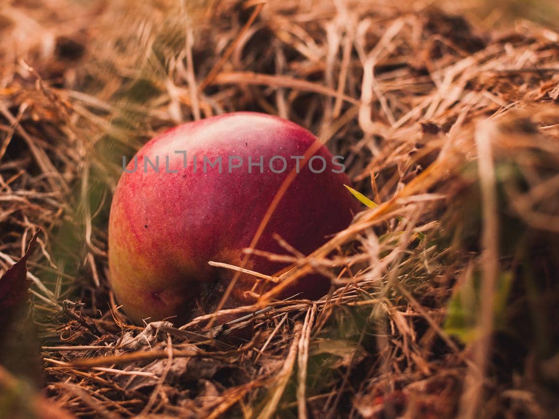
(1) How far away does the red apple sit from the point where this was shot? A rough figure will do.
Solution: Roughly 20cm.
(2) How much jaw opening does the red apple require? A rough figure will do.
Solution: My estimate is 8cm.
